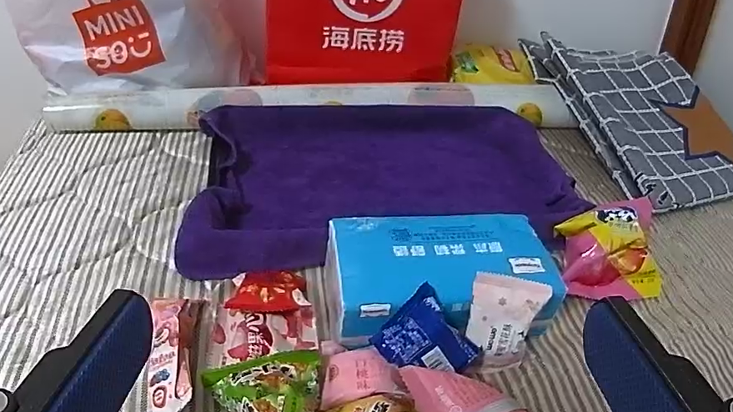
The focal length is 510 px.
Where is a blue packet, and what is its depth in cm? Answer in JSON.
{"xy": [424, 329], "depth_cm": 28.5}
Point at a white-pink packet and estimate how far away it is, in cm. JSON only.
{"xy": [504, 317], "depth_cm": 30.1}
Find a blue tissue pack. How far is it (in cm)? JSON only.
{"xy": [441, 267], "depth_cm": 32.7}
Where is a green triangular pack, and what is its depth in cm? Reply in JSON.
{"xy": [270, 404], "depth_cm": 23.3}
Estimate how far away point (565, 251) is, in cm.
40.7
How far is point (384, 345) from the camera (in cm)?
28.5
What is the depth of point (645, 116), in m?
0.62
